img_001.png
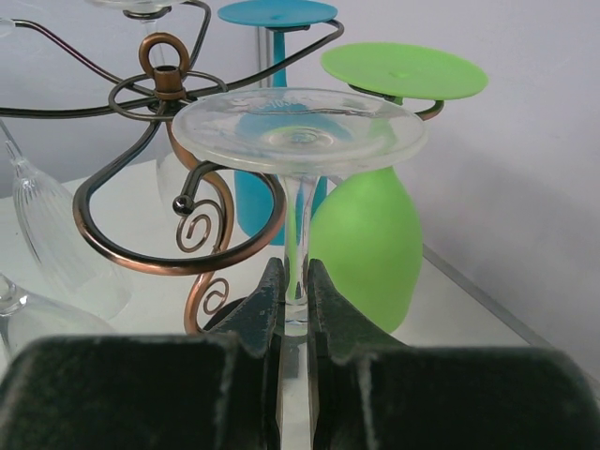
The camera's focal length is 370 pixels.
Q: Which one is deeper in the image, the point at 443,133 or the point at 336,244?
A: The point at 443,133.
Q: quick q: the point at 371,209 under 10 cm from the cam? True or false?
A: False.
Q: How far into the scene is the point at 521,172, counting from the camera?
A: 41.7 cm.
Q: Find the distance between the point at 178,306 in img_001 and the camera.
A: 46.8 cm.
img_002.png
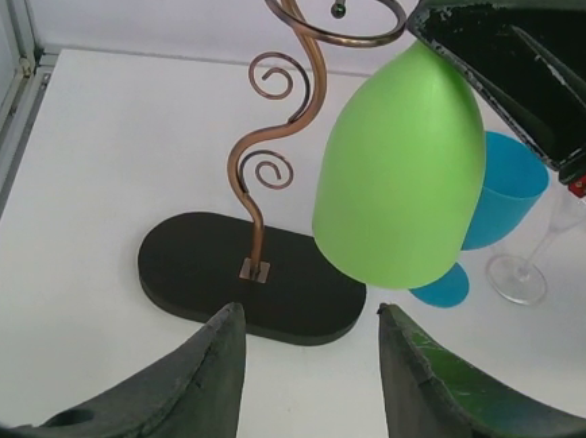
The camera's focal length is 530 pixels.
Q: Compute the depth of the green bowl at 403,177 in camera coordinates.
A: 21.8 cm.
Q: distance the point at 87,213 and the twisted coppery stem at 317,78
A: 32.0 cm.
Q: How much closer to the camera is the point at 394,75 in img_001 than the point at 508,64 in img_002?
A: 2.5 cm.
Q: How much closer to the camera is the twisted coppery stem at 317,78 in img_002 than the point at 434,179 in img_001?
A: 19.2 cm.
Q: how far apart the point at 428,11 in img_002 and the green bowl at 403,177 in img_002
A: 6.3 cm.
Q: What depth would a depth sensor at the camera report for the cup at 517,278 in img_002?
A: 57.1 cm.
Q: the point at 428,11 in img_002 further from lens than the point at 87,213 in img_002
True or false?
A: False.
